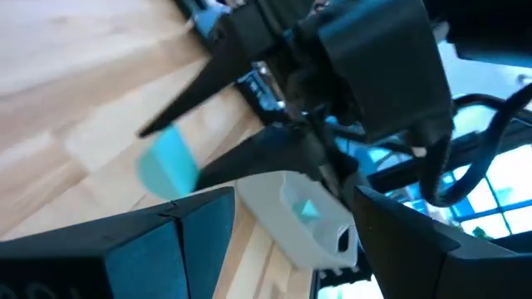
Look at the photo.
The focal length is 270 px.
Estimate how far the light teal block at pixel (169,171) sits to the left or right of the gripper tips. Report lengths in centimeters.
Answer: That's 6.3 centimeters to the left.
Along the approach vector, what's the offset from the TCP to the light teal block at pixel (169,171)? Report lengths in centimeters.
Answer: 3.4 centimeters more.
